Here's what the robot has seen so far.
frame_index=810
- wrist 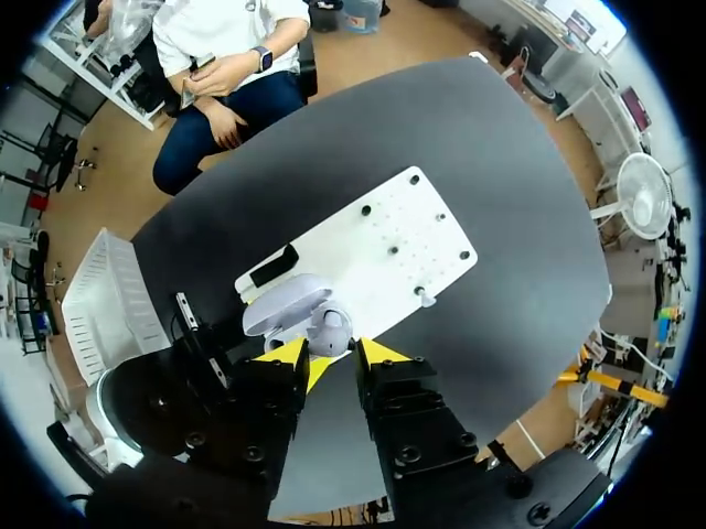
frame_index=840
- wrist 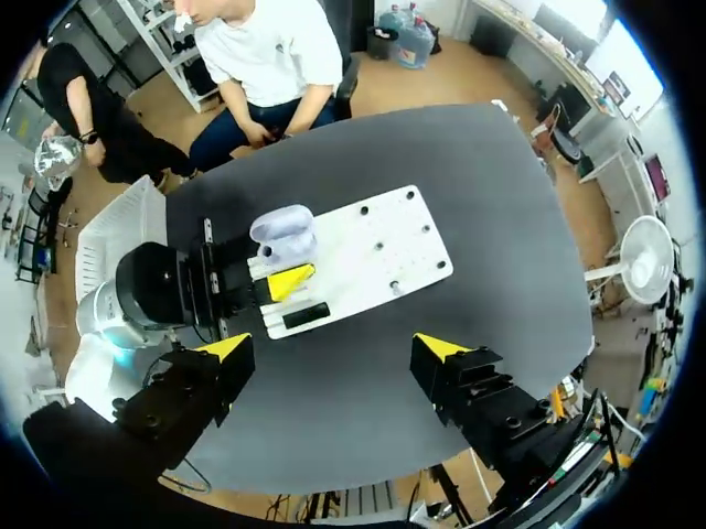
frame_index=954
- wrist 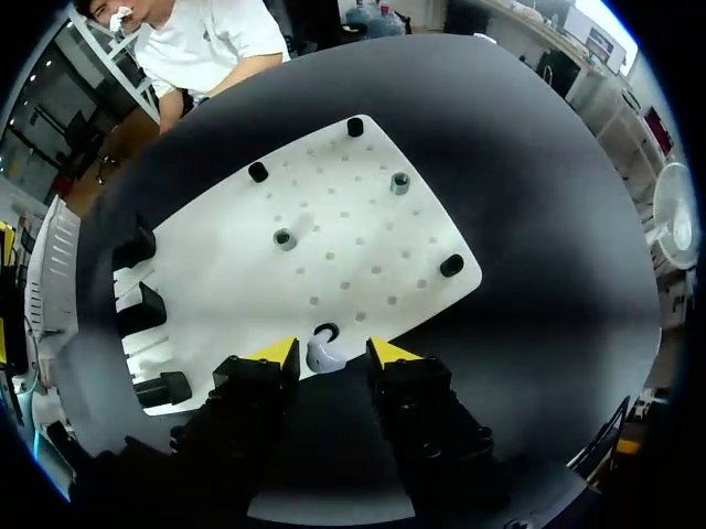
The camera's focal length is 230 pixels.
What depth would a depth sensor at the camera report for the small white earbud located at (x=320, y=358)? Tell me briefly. It's 9.3cm away.
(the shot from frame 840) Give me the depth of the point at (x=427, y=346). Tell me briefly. I'd say 8.8cm.
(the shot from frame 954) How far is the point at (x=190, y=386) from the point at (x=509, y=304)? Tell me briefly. 22.8cm or so.
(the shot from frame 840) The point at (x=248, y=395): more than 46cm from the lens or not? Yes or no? No
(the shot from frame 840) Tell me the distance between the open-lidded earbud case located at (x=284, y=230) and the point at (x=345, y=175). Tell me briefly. About 24.6cm, straight-line.
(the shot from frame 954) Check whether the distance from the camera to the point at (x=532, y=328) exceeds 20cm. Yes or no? No
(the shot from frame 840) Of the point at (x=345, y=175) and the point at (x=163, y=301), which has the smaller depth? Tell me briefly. I'd say the point at (x=163, y=301).
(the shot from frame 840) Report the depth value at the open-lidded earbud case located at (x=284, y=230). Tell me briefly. Looks like 17.0cm.
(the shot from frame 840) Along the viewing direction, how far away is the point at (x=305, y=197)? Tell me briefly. I'd say 37.5cm.
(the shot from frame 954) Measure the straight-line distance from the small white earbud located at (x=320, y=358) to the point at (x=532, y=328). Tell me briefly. That's roughly 14.3cm.
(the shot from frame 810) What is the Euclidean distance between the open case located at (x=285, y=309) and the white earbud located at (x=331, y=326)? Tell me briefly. Somewhere around 2.5cm.
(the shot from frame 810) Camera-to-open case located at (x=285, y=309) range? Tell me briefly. Around 10.1cm.
